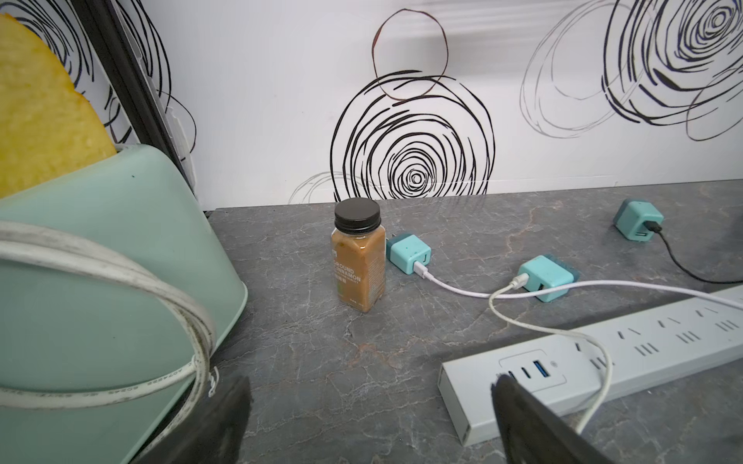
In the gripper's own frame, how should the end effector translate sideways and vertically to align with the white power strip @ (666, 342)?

Go 23.6 cm to the right and 7.6 cm down.

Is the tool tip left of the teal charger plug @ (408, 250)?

yes

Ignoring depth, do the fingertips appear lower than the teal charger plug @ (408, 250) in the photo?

Yes.

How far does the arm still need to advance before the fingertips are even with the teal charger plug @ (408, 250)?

The teal charger plug @ (408, 250): 21.4 cm.

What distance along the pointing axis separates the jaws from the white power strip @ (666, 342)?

About 8.5 cm along the axis.

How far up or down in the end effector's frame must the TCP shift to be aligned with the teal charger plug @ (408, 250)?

The gripper's vertical error to the teal charger plug @ (408, 250), expressed in its own frame, is 7.2 cm down.

